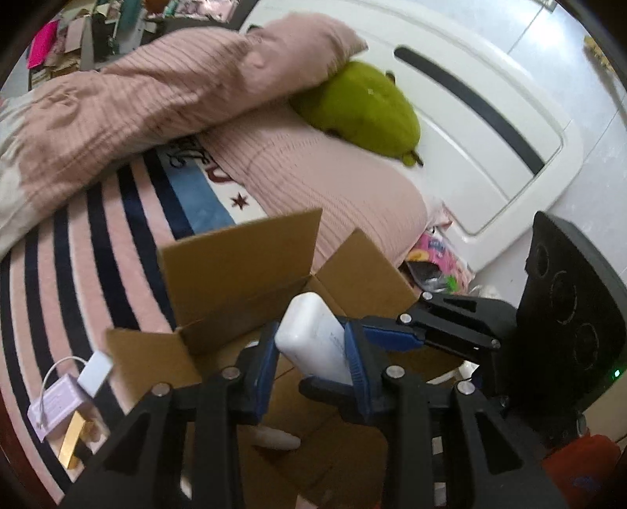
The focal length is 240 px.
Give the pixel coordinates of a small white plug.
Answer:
[94,372]

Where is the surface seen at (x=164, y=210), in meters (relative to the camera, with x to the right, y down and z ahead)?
(-0.232, -0.085, 0.319)

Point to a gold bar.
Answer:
(75,443)

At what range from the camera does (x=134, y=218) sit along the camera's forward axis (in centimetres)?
28.7

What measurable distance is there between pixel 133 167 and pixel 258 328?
0.381 m

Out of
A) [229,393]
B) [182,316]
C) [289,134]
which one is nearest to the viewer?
[229,393]

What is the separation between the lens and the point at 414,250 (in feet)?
1.429

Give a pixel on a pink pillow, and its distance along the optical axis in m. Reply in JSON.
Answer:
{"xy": [325, 176], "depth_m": 0.395}

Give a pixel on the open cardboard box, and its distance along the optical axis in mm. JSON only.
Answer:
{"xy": [243, 270], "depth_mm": 169}

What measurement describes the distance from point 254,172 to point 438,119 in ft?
1.651

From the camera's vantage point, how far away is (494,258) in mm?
514

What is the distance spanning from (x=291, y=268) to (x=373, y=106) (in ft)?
1.463

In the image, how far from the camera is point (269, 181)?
0.385 meters

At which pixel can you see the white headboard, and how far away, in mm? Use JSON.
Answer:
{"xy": [490, 129], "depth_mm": 413}

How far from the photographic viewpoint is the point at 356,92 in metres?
0.430

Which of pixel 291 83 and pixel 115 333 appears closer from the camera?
pixel 115 333

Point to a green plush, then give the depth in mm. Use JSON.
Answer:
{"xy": [365, 114], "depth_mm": 443}

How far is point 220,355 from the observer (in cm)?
24.1

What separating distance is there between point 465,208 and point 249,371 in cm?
65.0

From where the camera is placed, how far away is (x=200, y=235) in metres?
0.128

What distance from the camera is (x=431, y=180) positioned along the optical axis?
0.564 meters

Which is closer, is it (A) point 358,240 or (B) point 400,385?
(B) point 400,385

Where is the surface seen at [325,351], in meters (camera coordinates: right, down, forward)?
(0.006, 0.036, 0.096)
